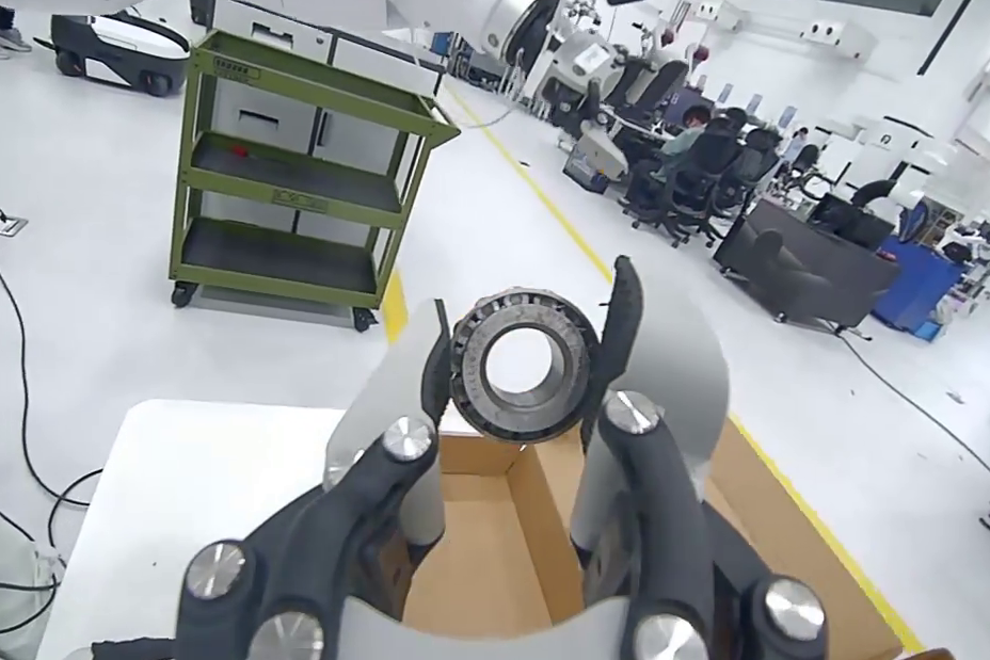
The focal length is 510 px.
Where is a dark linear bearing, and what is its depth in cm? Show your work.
Position in the image: (544, 411)
Edges: (505, 441), (536, 290)
Size in pixels = √((536 - 505)² + (441 - 290)²) = 154 px
Actual size ≈ 3.6 cm
Distance = focal length × actual size / size in pixels = 510 × 3.6 / 154 = 11.9 cm
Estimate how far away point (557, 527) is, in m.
0.536
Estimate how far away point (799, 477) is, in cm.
195.9
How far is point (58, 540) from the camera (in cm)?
90.9
